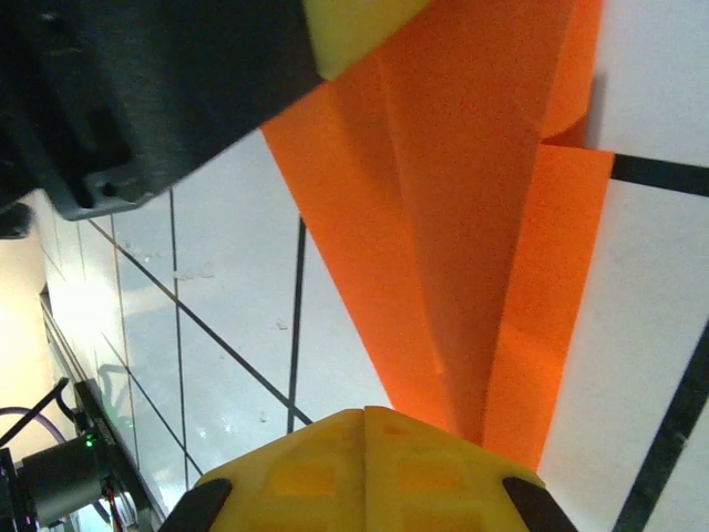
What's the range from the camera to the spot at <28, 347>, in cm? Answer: 62.9
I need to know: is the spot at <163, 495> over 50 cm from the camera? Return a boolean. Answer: false
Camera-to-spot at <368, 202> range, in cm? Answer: 10.9
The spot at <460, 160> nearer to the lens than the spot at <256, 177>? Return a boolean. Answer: true
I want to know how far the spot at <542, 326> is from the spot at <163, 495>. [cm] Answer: 33.3
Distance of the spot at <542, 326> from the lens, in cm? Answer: 8.3
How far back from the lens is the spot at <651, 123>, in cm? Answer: 6.5
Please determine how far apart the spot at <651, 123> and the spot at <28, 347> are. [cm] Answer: 77.7
